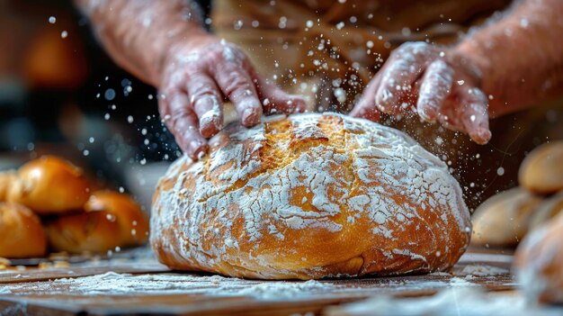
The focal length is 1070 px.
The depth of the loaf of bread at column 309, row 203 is 35.6 in.
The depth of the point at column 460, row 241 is 37.8 in.
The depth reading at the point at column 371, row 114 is 40.8 in.
